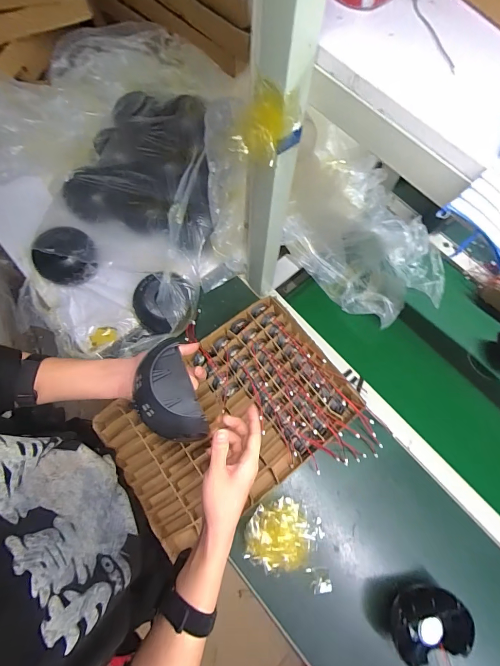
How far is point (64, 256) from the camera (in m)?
0.711
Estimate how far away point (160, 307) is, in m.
0.658
